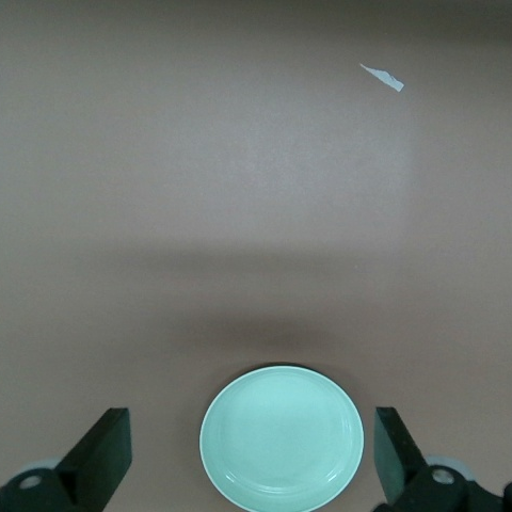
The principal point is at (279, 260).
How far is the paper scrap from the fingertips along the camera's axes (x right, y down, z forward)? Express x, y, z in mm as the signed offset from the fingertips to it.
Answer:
123, -273, 300
